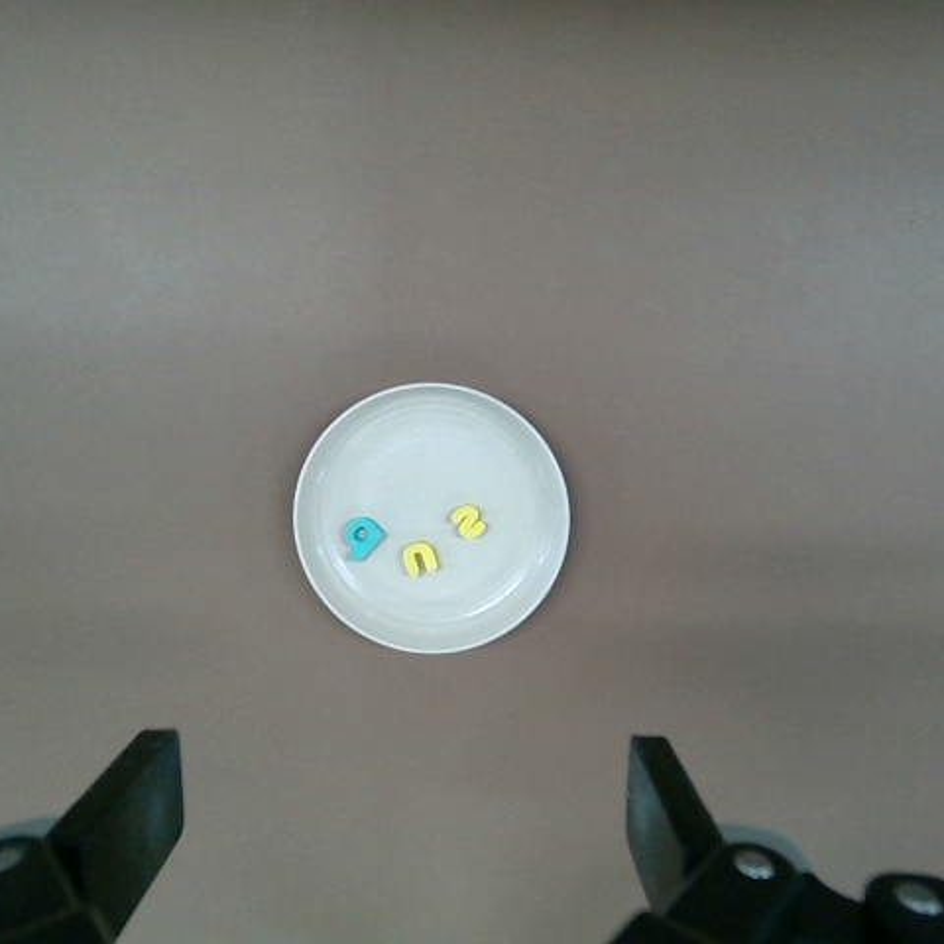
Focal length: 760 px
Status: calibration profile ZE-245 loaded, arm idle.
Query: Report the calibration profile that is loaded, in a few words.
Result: Profile ZE-245
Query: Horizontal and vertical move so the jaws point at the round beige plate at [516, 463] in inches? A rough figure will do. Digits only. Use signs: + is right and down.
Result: (2, -1)
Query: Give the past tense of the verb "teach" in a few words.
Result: It is "taught".
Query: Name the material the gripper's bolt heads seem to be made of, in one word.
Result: Metal
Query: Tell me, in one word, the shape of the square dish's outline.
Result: Round
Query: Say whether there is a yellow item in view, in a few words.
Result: Yes, there is.
